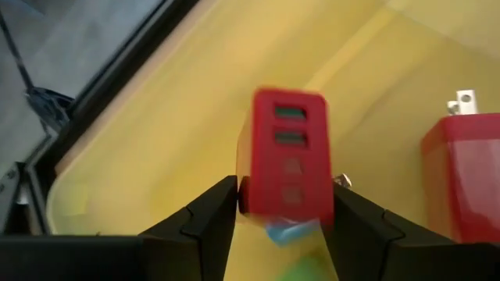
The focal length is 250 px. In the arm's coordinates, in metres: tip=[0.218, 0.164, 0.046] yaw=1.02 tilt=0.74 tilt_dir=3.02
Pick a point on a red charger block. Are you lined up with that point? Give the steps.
Red charger block: pixel (283, 172)
Spot straight below the gripper: (275, 187)
Error right in the image ≈ 0.011 m
Error up in the image ≈ 0.001 m
Image right, in the arm's axes = (cos(yaw), sin(yaw)) = (cos(1.02), sin(1.02)) = (0.523, 0.852)
Image up, in the arm's axes = (-sin(yaw), cos(yaw)) = (-0.852, 0.523)
Move = error right × image right + error up × image up = 0.011 × (0.523, 0.852) + 0.001 × (-0.852, 0.523) = (0.005, 0.010) m
Goal = tip + move = (0.218, 0.164) + (0.005, 0.010) = (0.223, 0.174) m
Length of the move = √(0.005² + 0.010²) = 0.011 m
Lined up (within 0.02 m)? 0.011 < 0.02, so yes
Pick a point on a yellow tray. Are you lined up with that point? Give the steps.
Yellow tray: pixel (387, 55)
Spot straight below the gripper: (275, 187)
Error right in the image ≈ 0.063 m
Error up in the image ≈ 0.089 m
Image right, in the arm's axes = (cos(yaw), sin(yaw)) = (cos(1.02), sin(1.02)) = (0.523, 0.852)
Image up, in the arm's axes = (-sin(yaw), cos(yaw)) = (-0.852, 0.523)
Move = error right × image right + error up × image up = 0.063 × (0.523, 0.852) + 0.089 × (-0.852, 0.523) = (-0.043, 0.100) m
Goal = tip + move = (0.218, 0.164) + (-0.043, 0.100) = (0.175, 0.264) m
Length of the move = √((-0.043)² + 0.100²) = 0.109 m
Lined up (within 0.02 m)? 0.109 ≥ 0.02, so no
